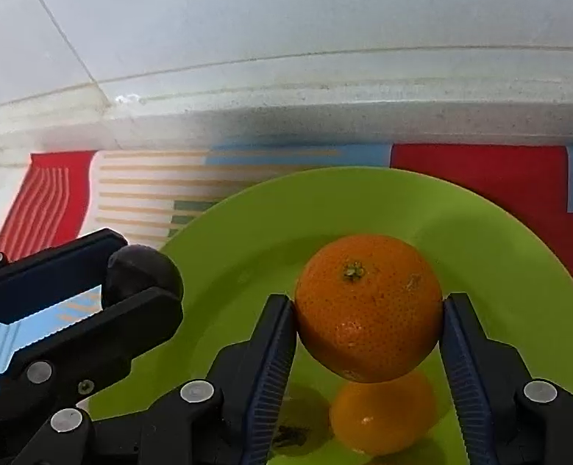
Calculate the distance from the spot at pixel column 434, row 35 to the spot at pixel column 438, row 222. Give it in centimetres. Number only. 8.2
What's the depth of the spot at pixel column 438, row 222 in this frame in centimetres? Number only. 18.5
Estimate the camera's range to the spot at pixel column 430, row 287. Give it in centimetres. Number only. 11.0
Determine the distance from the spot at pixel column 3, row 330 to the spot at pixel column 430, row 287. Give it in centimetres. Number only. 28.3
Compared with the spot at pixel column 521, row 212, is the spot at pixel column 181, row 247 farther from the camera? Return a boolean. true
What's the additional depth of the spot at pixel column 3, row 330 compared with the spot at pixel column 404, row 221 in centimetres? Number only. 7.0
